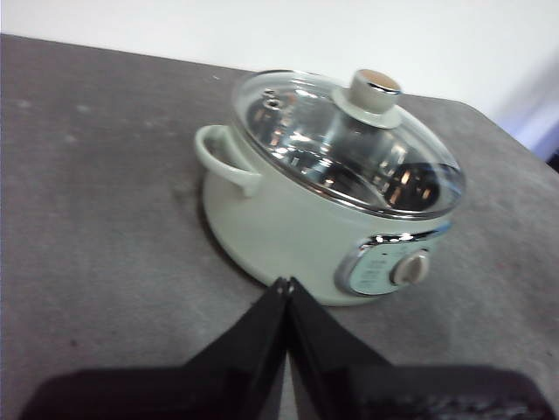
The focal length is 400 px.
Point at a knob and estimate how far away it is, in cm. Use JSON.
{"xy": [410, 270], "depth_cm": 33.3}
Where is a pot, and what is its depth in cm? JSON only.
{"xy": [333, 192], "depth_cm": 29.5}
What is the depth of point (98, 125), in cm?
49.1
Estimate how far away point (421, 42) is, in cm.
88.5
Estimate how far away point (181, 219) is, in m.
0.42
